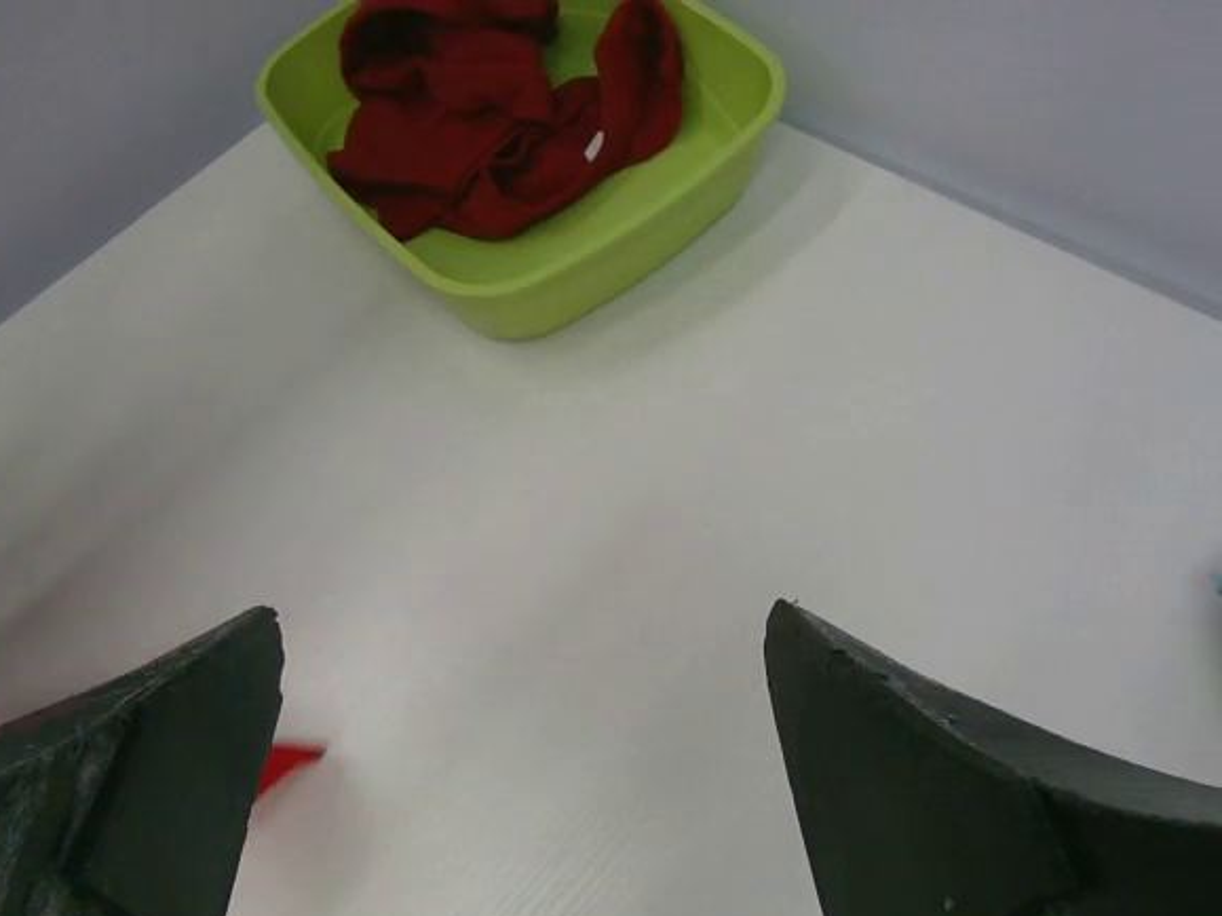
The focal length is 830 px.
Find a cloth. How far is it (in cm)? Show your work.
Pixel: (465, 142)
Opposite edges: (353, 120), (680, 120)
Size in pixels = 680 − 353 = 327 px
Physical size ≈ 24.9 cm
Distance = focal length × physical size / size in pixels = 830 × 24.9 / 327 = 63.2 cm
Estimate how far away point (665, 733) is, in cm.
42.3
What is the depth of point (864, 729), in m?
0.106
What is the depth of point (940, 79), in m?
0.512
